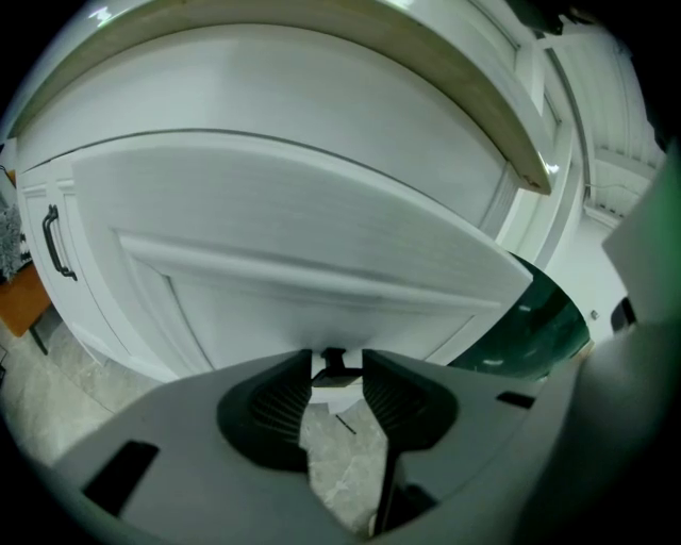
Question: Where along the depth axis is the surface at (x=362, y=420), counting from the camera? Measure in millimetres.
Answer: About 453 millimetres.

